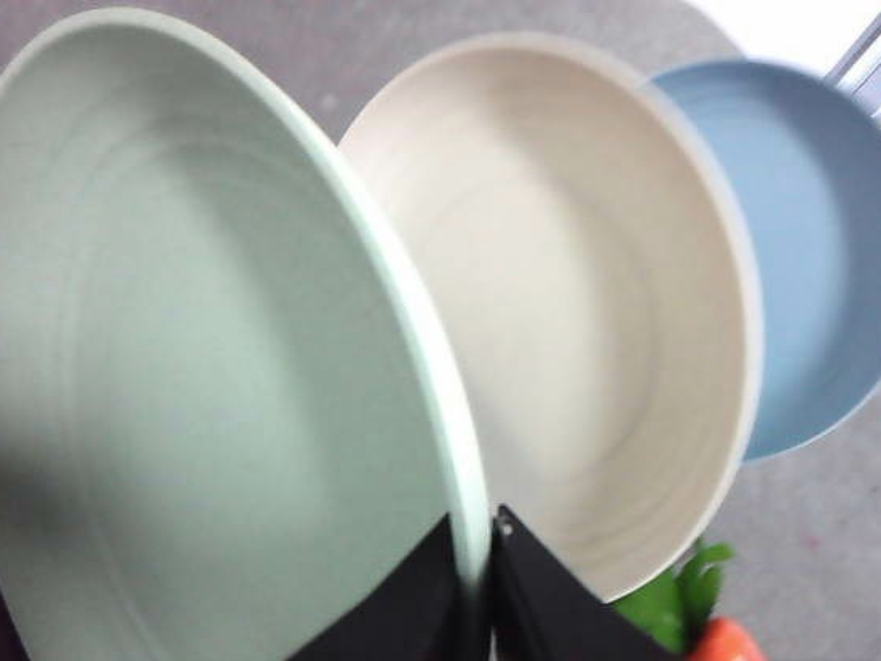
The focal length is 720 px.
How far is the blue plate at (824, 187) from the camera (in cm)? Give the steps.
True size ≈ 16.4 cm
Edges: (768, 64), (850, 410)
Apparent size = √((850 − 768)² + (410 − 64)²) = 356 px
Depth = focal length × true size / apparent size = 720 × 16.4 / 356 = 33.2 cm
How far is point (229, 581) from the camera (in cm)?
19.2
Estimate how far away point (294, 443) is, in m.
0.17
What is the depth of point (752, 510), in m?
0.43
